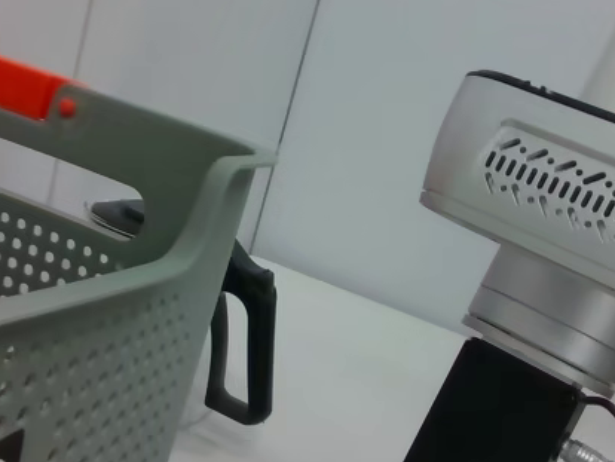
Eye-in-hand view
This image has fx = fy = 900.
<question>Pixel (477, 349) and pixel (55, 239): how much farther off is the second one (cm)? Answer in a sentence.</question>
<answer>Depth-wise, pixel (55, 239) exceeds pixel (477, 349) by 12.3 cm.</answer>
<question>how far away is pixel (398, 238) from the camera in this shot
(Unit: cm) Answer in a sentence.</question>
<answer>The distance between the lens and pixel (398, 238) is 92.6 cm.</answer>
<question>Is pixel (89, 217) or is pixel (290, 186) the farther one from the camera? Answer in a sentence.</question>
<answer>Of pixel (89, 217) and pixel (290, 186), the one farther from the camera is pixel (290, 186).</answer>
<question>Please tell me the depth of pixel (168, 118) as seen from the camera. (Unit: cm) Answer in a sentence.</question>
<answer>Pixel (168, 118) has a depth from the camera of 40.2 cm.</answer>
